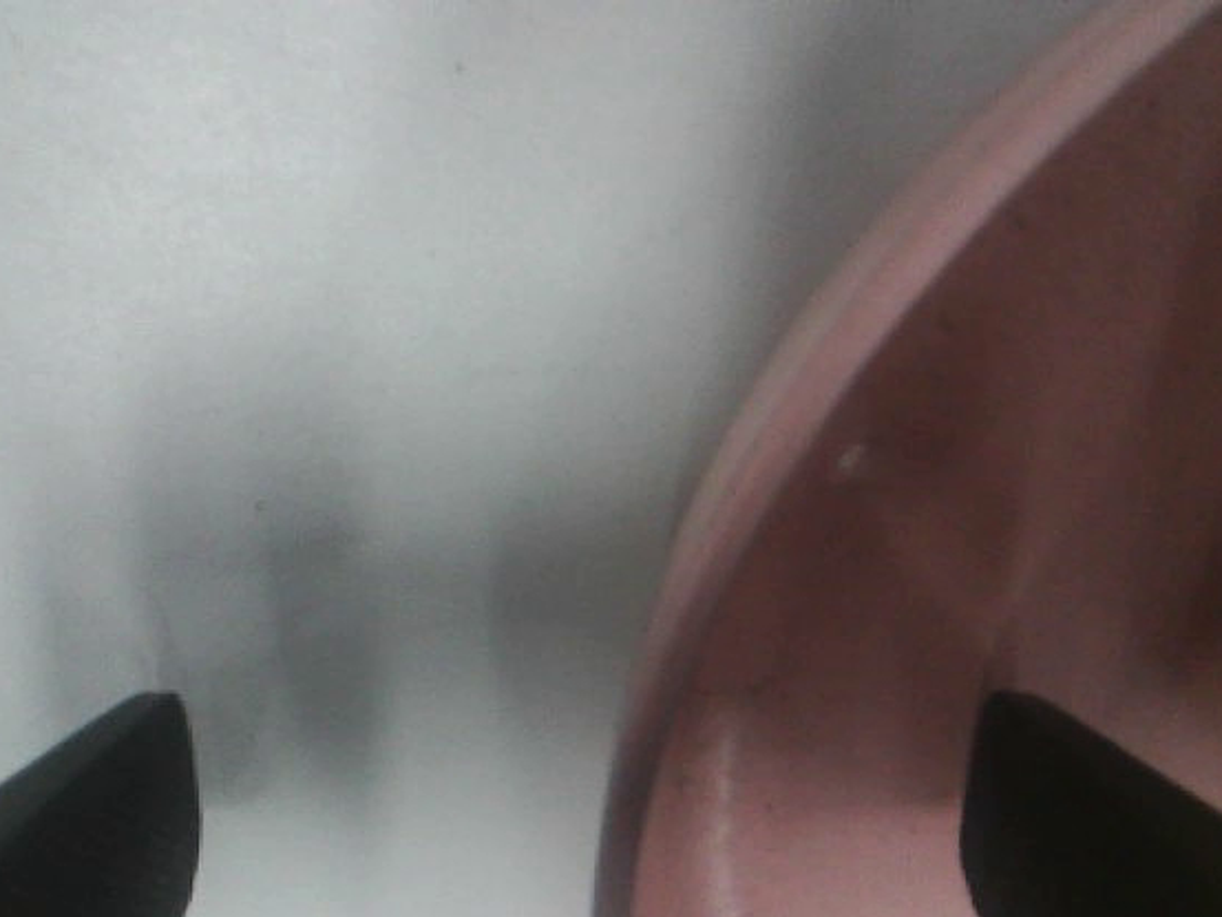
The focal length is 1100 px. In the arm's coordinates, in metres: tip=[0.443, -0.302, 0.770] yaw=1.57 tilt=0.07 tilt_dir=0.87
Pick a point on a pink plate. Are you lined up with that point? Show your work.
Pink plate: pixel (931, 619)
Spot straight below the gripper: (575, 746)
Error right in the picture ≈ 0.038 m
Error up in the picture ≈ 0.018 m
Picture right, in the arm's axes = (cos(yaw), sin(yaw)) = (cos(1.57), sin(1.57)) = (0.001, 1.000)
Picture up, in the arm's axes = (-sin(yaw), cos(yaw)) = (-1.000, 0.001)
Move = error right · picture right + error up · picture up = 0.038 · (0.001, 1.000) + 0.018 · (-1.000, 0.001) = (-0.018, 0.038) m
Target = tip + move = (0.443, -0.302) + (-0.018, 0.038) = (0.425, -0.264) m
Distance to move = √((-0.018)² + 0.038²) = 0.042 m
Lined up (within 0.02 m)? 0.042 ≥ 0.02, so no
